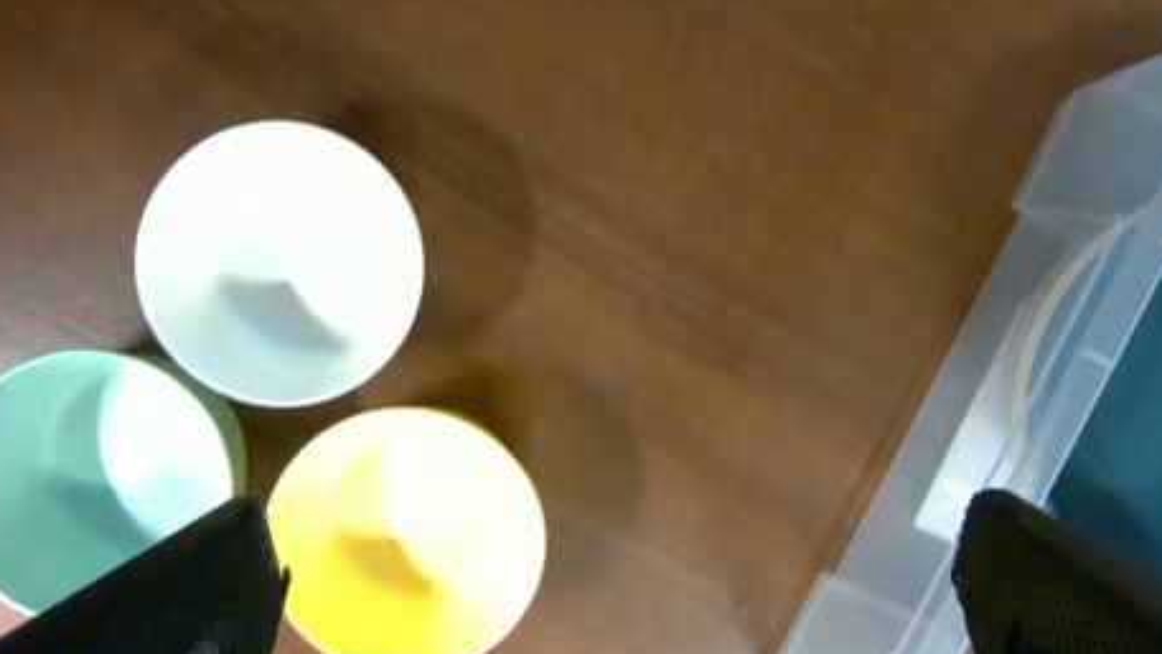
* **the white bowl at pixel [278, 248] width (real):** 121 millimetres
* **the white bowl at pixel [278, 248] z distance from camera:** 391 millimetres
